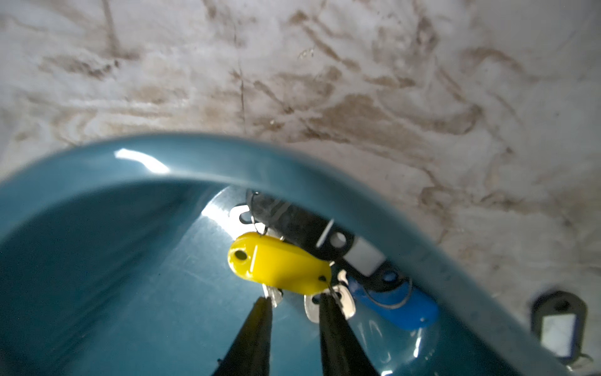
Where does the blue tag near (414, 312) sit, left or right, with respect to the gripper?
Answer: right
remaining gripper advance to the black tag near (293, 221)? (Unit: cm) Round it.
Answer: approximately 1 cm
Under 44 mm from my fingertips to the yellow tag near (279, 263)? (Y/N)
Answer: Y
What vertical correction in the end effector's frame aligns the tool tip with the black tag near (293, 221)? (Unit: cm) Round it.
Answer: 4 cm up
